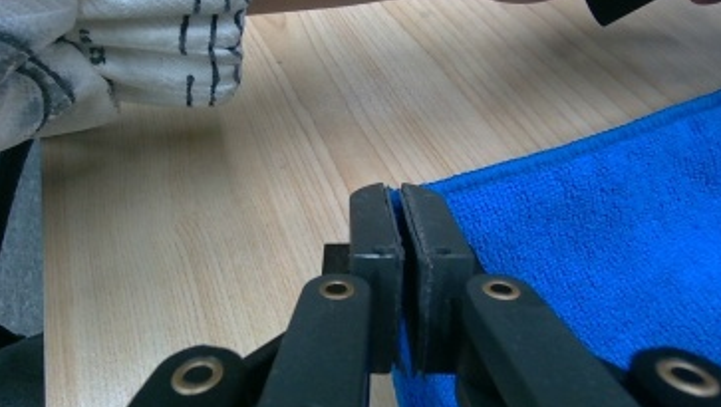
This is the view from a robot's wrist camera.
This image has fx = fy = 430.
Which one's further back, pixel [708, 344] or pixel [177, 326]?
Farther: pixel [177, 326]
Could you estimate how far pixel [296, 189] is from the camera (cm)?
Looks like 17.5 cm.
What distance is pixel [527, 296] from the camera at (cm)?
Maybe 6.8 cm.
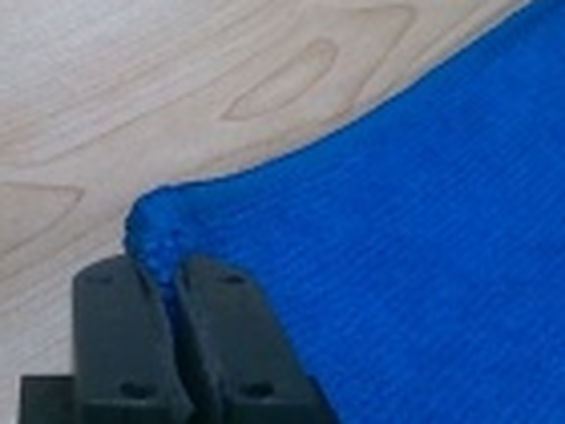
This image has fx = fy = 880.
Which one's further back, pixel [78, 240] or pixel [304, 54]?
Farther: pixel [304, 54]
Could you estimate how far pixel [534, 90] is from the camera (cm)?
Looks like 21.9 cm.
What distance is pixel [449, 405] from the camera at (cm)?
Maybe 17.0 cm.
